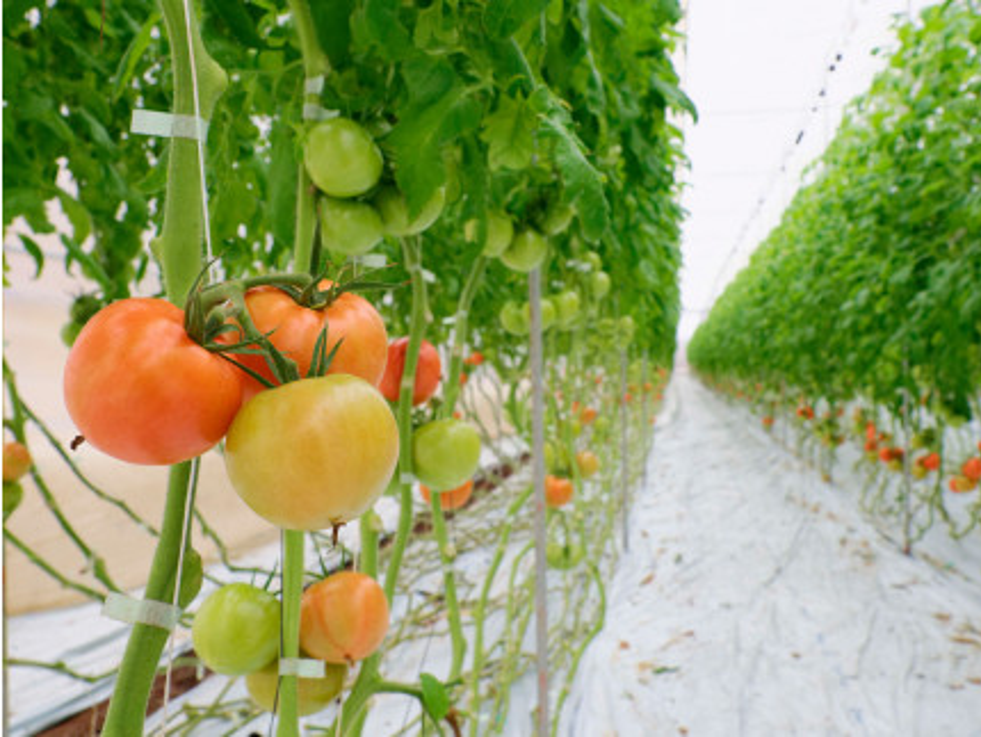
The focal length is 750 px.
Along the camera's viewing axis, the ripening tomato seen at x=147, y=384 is 0.296 metres out.
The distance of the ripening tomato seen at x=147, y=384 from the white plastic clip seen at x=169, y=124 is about 0.134 metres.
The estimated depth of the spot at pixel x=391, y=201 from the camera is 0.545 metres.
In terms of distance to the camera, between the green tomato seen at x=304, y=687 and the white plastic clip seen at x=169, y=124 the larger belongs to the green tomato.
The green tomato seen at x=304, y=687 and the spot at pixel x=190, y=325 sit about 0.280 metres from each other.
